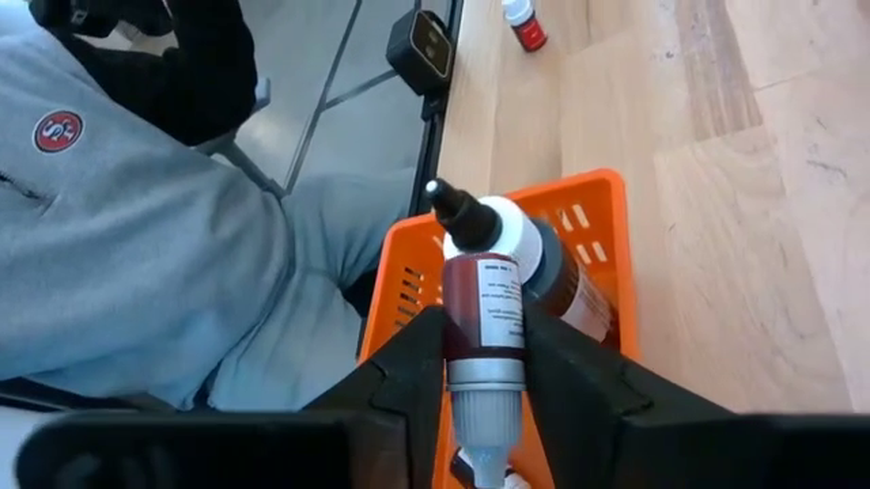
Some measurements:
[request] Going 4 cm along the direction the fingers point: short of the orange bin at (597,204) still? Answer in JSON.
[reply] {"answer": true}
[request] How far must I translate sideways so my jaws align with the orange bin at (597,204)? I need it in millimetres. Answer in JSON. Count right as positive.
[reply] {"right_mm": 53}
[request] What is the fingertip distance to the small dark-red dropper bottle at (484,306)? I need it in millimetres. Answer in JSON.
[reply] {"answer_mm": 15}
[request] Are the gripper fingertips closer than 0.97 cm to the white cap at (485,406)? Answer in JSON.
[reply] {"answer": false}
